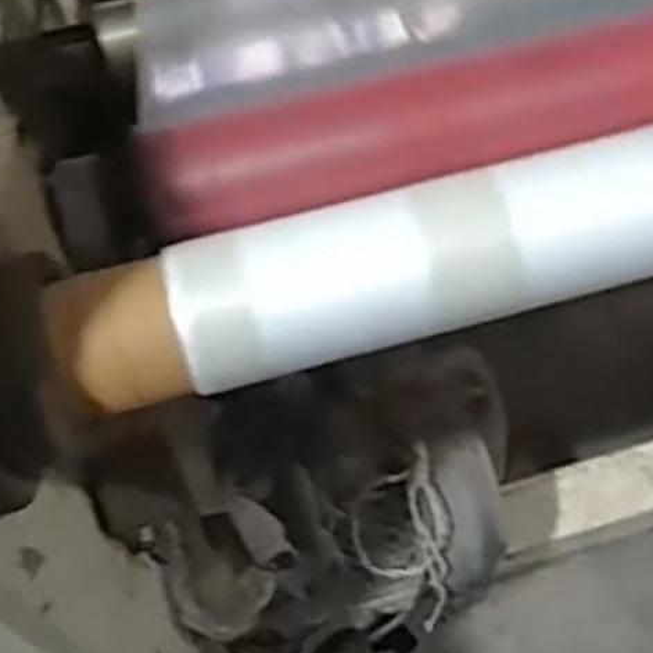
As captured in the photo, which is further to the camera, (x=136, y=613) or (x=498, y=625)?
(x=498, y=625)

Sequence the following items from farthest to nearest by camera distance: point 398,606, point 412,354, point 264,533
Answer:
point 412,354, point 398,606, point 264,533

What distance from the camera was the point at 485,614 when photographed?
153.3cm

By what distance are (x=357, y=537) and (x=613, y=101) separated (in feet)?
2.085

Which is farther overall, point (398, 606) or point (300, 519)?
point (398, 606)

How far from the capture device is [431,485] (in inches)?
41.64

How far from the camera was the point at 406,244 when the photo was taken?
0.523 m

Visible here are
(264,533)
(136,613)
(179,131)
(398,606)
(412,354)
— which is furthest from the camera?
(412,354)

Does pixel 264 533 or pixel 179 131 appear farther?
pixel 264 533

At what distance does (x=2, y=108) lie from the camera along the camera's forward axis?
0.816 m

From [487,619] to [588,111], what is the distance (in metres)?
1.134

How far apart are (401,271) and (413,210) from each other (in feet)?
0.113

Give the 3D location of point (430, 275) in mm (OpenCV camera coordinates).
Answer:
(58, -29, 529)

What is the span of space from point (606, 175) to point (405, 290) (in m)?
0.130

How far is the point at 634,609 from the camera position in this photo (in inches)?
56.17

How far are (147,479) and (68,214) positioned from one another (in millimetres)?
306

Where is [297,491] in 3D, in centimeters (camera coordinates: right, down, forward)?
(-2.9, 17.1, 101.3)

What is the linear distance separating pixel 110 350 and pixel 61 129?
41.6cm

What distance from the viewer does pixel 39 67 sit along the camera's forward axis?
32.24 inches

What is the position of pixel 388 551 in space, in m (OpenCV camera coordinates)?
(0.070, 0.247, 1.069)

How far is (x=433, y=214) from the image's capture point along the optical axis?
52.3 centimetres

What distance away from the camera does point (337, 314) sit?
1.736 feet

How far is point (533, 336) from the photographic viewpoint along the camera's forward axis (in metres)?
1.756
